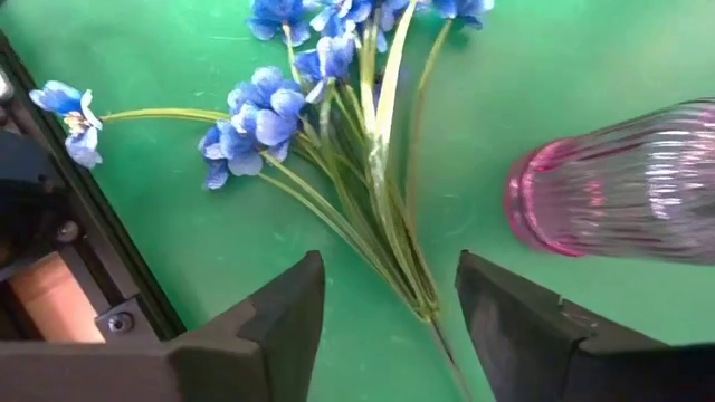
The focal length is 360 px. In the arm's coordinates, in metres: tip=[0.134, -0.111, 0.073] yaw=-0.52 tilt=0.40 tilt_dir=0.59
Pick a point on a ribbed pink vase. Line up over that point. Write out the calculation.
Ribbed pink vase: pixel (609, 195)
Going straight down, the gripper lands at: (354, 244)
Gap right in the picture ≈ 0.089 m
Gap up in the picture ≈ 0.022 m
Picture right, in the arm's axes = (cos(yaw), sin(yaw)) = (cos(-0.52), sin(-0.52)) = (0.868, -0.497)
Picture up, in the arm's axes = (-sin(yaw), cos(yaw)) = (0.497, 0.868)
Move = gap right × picture right + gap up × picture up = 0.089 × (0.868, -0.497) + 0.022 × (0.497, 0.868) = (0.088, -0.025) m
Target = tip + move = (0.134, -0.111) + (0.088, -0.025) = (0.222, -0.136) m
Distance to move = √(0.088² + (-0.025)²) = 0.091 m
Lined up before moving (within 0.02 m)? 0.091 ≥ 0.02, so no
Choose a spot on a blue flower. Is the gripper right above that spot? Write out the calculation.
Blue flower: pixel (58, 98)
Going straight down, the gripper lands at: (354, 244)
Gap right in the picture ≈ -0.119 m
Gap up in the picture ≈ 0.061 m
Picture right, in the arm's axes = (cos(yaw), sin(yaw)) = (cos(-0.52), sin(-0.52)) = (0.868, -0.497)
Picture up, in the arm's axes = (-sin(yaw), cos(yaw)) = (0.497, 0.868)
Move = gap right × picture right + gap up × picture up = -0.119 × (0.868, -0.497) + 0.061 × (0.497, 0.868) = (-0.073, 0.112) m
Target = tip + move = (0.134, -0.111) + (-0.073, 0.112) = (0.061, 0.001) m
Distance to move = √((-0.073)² + 0.112²) = 0.134 m
Lined up (within 0.02 m)? 0.134 ≥ 0.02, so no
